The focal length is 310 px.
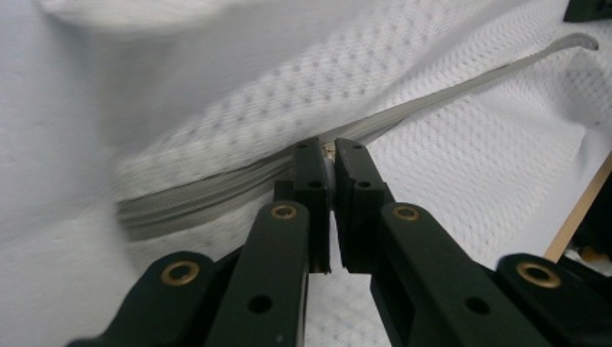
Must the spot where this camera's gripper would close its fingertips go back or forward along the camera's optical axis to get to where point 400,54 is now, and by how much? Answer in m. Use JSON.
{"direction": "forward", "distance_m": 0.046}

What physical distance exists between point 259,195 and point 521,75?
222 mm

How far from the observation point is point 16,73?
0.290 ft

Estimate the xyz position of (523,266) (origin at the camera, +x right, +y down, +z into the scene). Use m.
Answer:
(0.042, 0.018, 0.060)

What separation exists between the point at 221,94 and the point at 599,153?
13.31 inches

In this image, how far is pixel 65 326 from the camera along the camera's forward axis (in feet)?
0.262

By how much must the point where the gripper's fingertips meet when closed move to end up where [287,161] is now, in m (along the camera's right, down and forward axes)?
(-0.011, 0.000, 0.000)

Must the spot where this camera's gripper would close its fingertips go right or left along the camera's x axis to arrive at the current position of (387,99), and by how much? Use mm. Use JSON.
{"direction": "right", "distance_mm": 35}

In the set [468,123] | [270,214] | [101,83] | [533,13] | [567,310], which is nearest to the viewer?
[567,310]

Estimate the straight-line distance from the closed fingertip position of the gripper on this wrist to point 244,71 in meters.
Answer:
0.043

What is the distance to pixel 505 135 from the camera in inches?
7.99

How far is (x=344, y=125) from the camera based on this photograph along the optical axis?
129mm

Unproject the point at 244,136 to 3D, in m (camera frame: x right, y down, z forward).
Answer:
(-0.019, -0.012, 0.099)

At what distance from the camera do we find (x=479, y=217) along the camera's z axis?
6.91 inches

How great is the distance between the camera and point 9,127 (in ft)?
0.277

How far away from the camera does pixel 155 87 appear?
0.107 m

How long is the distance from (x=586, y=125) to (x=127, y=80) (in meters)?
0.331

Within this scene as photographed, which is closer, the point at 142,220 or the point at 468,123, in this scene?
the point at 142,220

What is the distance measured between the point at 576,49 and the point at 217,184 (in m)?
0.286

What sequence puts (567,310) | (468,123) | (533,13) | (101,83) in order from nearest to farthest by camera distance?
(567,310) → (101,83) → (468,123) → (533,13)

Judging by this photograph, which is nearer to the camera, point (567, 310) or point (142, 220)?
point (567, 310)

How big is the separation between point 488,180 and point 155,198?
0.181 m

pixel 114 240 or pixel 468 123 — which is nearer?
pixel 114 240

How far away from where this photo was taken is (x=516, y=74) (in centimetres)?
21.8

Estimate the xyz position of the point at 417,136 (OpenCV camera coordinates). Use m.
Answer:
(0.059, -0.020, 0.166)

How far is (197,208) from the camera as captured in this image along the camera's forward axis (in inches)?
3.59

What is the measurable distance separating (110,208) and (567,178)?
0.969 ft
